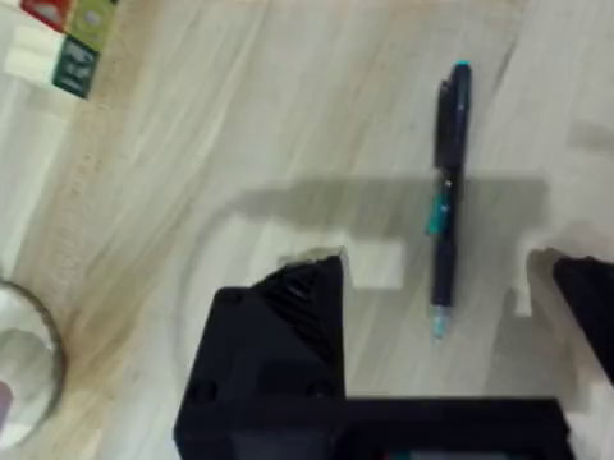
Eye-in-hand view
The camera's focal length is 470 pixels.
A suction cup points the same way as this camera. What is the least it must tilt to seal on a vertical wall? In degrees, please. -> 78°.
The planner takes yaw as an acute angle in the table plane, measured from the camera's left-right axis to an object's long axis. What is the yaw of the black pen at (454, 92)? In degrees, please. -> 85°.
